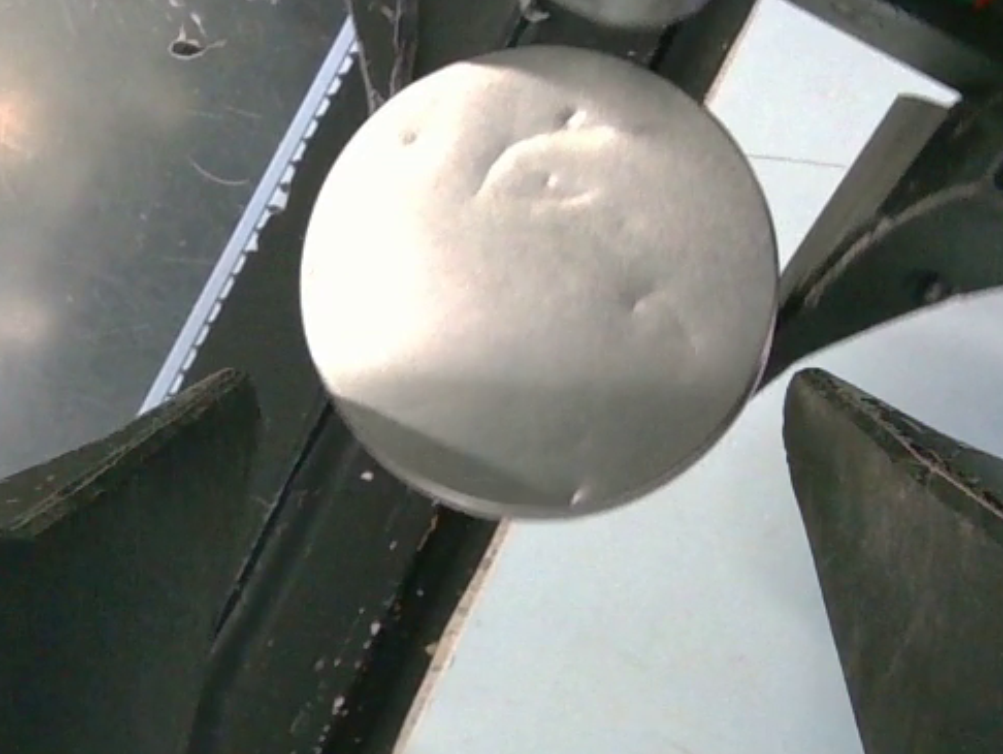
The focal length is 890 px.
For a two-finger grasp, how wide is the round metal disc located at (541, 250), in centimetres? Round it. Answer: 8 centimetres
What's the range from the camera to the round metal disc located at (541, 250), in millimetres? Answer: 150 millimetres
